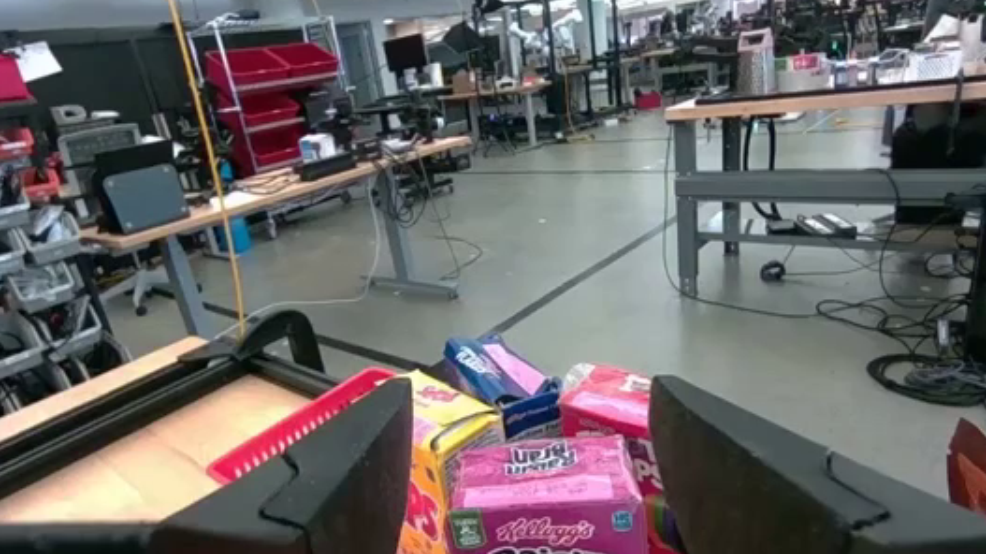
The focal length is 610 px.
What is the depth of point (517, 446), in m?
0.25
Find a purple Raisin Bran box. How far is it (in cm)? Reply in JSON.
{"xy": [547, 538], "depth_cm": 22.3}
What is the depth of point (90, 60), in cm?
395.1
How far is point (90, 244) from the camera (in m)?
1.88
